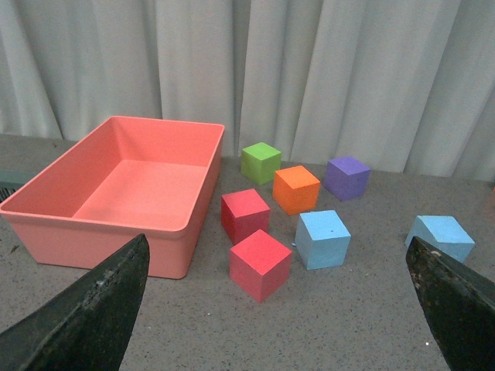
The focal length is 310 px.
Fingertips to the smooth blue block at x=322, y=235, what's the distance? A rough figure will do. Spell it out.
three hundred forty-six millimetres
